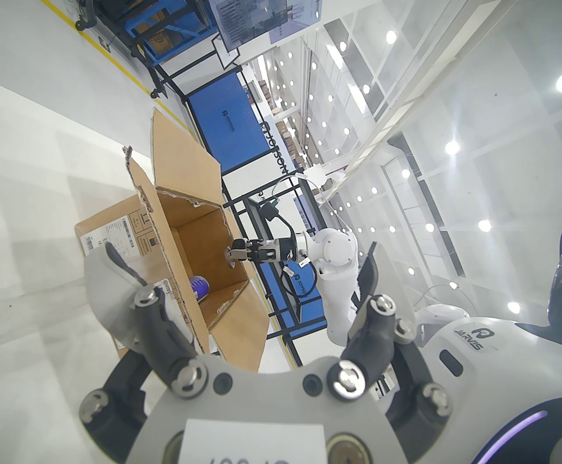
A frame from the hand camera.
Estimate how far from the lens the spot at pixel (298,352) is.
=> 326.0 centimeters
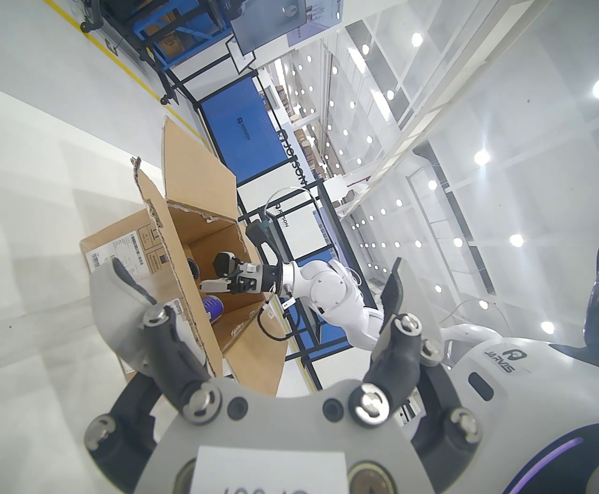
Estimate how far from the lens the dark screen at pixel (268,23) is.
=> 219.4 centimeters
